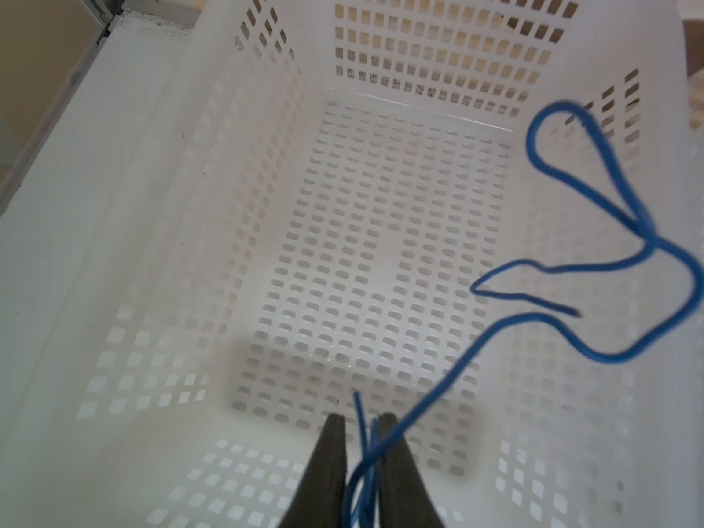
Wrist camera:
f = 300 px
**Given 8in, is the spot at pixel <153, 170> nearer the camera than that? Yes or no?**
Yes.

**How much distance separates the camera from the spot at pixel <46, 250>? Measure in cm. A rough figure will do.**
25cm.

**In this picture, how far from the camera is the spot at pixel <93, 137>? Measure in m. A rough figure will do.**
0.27m.

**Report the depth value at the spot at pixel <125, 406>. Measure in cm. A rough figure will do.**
15cm.

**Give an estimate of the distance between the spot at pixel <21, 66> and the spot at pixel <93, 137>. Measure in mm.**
126mm.

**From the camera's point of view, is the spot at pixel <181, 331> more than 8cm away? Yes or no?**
Yes.

